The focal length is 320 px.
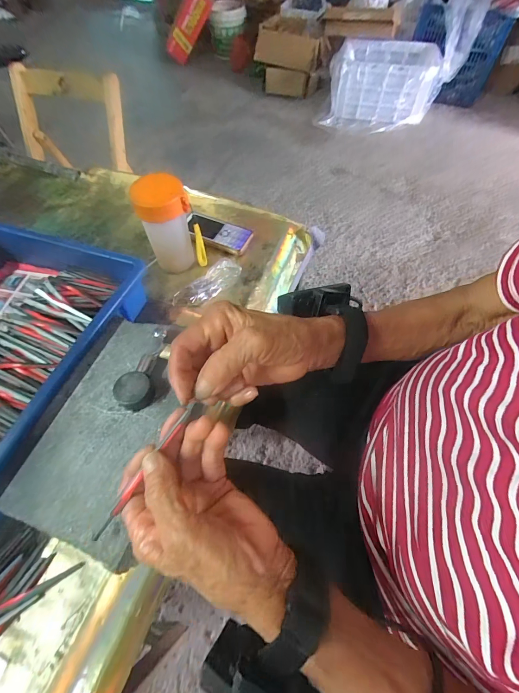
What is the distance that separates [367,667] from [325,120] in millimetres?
2275

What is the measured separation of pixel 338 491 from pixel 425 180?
5.508 ft

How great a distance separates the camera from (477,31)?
166.1 centimetres

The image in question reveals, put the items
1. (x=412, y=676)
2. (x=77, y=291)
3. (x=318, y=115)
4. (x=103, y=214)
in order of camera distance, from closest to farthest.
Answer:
1. (x=412, y=676)
2. (x=77, y=291)
3. (x=103, y=214)
4. (x=318, y=115)

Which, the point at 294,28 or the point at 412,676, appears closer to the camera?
the point at 412,676

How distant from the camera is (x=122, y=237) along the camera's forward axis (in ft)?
1.86

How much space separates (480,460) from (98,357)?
14.90 inches

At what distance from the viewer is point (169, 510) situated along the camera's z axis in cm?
18.1

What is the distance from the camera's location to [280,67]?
1.98 metres

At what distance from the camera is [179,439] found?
22.3 centimetres

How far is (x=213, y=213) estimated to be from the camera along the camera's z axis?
602 mm

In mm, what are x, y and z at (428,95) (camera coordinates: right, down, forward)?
(955, -1412, 1792)

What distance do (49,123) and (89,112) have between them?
0.887 ft

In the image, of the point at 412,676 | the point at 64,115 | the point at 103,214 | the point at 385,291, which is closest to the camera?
the point at 412,676

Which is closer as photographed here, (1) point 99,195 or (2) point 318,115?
(1) point 99,195

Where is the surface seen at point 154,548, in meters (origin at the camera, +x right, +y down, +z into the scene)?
(-0.062, 0.118, 0.187)

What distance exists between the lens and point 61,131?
1.44 meters

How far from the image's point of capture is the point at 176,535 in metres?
0.17

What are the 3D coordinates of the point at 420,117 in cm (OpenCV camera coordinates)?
(92.1, -131.4, 182.2)

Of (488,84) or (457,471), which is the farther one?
(488,84)

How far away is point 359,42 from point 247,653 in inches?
102.57

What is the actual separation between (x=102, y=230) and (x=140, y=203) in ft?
0.67

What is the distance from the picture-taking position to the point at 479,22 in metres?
1.64
